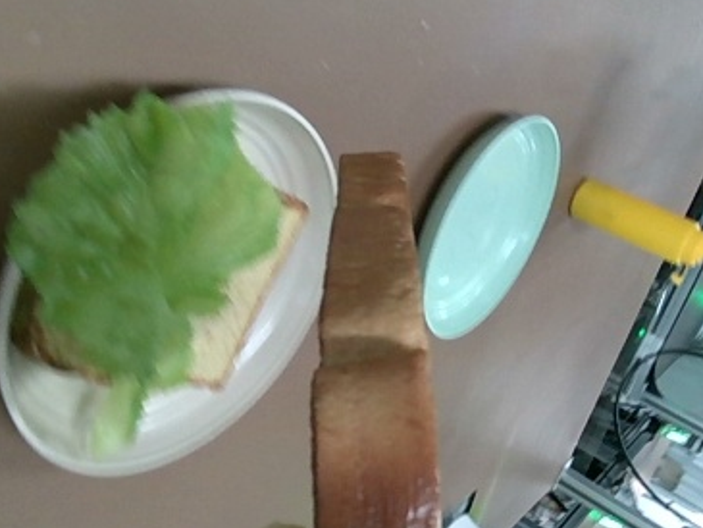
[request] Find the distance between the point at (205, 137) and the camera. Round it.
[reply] 13 in
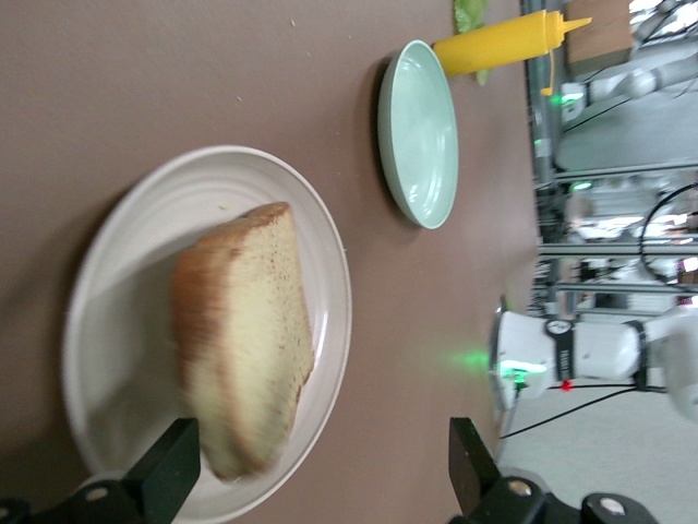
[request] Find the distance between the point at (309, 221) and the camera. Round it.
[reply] 12 in
